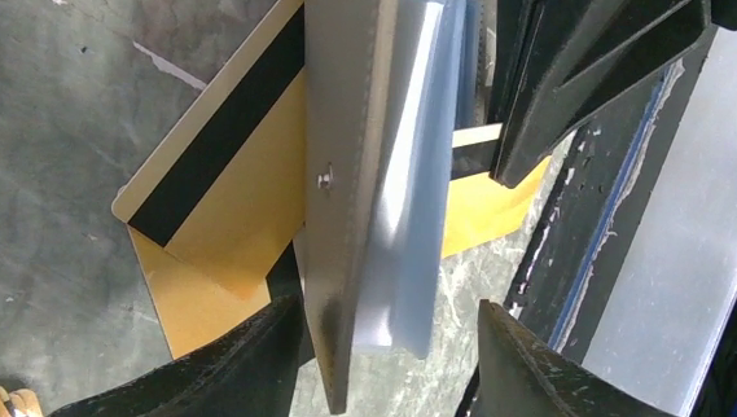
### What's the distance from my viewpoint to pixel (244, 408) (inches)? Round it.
~4 inches.

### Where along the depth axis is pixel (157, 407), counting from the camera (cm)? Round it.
~8 centimeters.

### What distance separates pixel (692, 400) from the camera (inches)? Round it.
~26 inches.

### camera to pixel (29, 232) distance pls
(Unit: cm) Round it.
~14 centimeters.

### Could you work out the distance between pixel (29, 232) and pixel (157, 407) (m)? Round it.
~0.08 meters.

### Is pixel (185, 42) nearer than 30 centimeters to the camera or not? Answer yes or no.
Yes.

